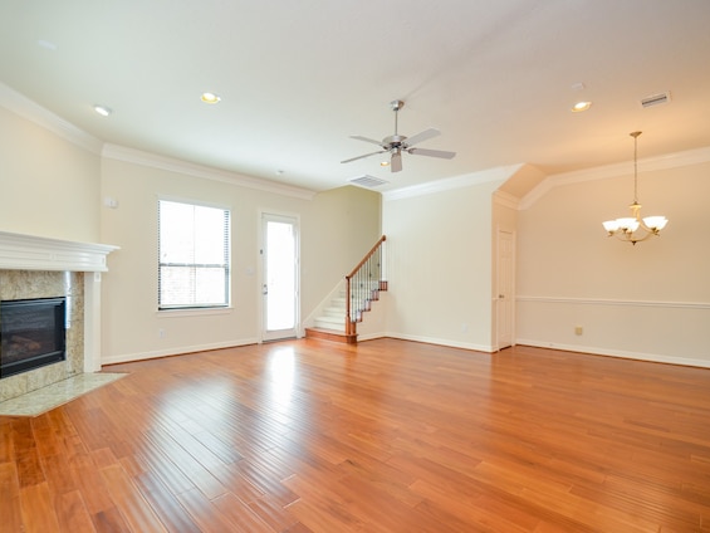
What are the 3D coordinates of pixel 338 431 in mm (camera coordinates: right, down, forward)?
(-137, 1322, 2870)

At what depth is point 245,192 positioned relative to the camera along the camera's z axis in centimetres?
618

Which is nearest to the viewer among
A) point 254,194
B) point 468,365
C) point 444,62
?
point 444,62

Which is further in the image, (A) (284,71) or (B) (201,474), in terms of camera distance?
(A) (284,71)

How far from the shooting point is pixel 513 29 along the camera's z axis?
2537mm

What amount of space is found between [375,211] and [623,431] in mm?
6604

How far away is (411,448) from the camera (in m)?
2.63

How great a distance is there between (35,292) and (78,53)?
8.28 ft

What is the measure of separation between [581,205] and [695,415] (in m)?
3.67

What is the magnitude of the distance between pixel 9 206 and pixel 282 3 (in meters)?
3.30

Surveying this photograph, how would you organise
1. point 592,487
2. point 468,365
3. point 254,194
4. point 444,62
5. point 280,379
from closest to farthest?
point 592,487 < point 444,62 < point 280,379 < point 468,365 < point 254,194

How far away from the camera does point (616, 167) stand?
19.0ft

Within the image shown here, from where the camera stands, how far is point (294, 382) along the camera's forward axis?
4146 millimetres

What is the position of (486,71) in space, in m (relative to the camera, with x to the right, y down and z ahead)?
(1.09, -1.63, 3.04)

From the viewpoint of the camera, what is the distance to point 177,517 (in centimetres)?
181

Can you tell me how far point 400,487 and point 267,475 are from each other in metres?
0.82

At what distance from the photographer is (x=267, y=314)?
650 cm

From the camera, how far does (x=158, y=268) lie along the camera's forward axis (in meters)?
5.19

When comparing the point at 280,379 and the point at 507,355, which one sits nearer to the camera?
the point at 280,379

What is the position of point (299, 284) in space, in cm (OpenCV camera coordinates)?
(-109, 35, 693)

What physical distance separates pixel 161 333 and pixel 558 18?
18.7ft

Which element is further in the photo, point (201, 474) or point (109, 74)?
point (109, 74)

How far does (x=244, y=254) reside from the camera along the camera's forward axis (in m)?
6.14
